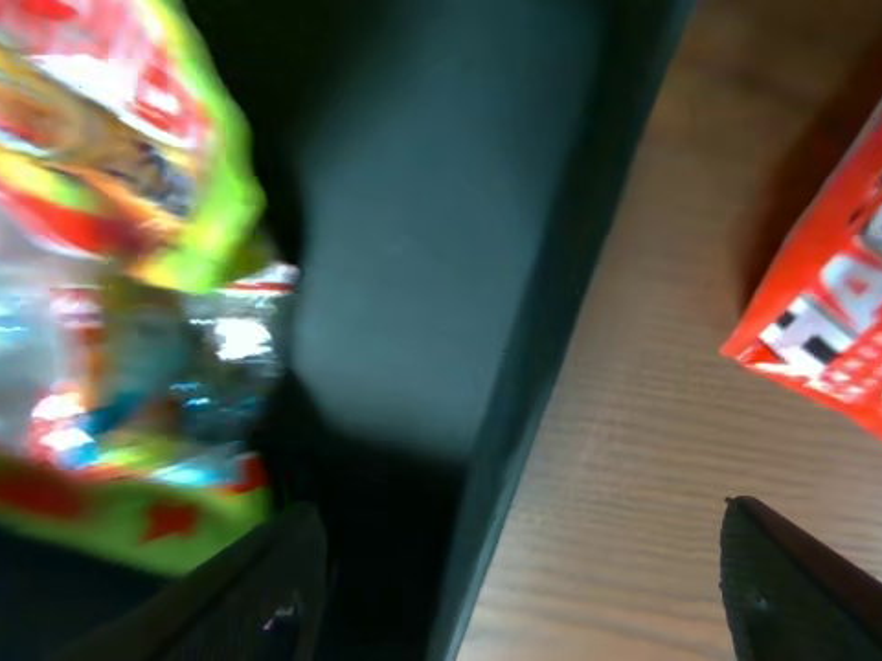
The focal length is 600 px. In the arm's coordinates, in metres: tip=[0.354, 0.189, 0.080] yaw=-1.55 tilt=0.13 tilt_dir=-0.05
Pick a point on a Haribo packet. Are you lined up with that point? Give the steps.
Haribo packet: pixel (81, 276)
Where the gripper would land: (513, 359)
Offset right in the picture ≈ -0.102 m
Offset up in the picture ≈ 0.032 m
Picture right, in the arm's axes = (cos(yaw), sin(yaw)) = (cos(-1.55), sin(-1.55)) = (0.021, -1.000)
Picture up, in the arm's axes = (-sin(yaw), cos(yaw)) = (1.000, 0.021)
Move = offset right · picture right + offset up · picture up = -0.102 · (0.021, -1.000) + 0.032 · (1.000, 0.021) = (0.030, 0.103) m
New position = tip + move = (0.354, 0.189) + (0.030, 0.103) = (0.384, 0.292) m
Distance to move = √(0.030² + 0.103²) = 0.107 m
Lined up (within 0.02 m)? 0.107 ≥ 0.02, so no
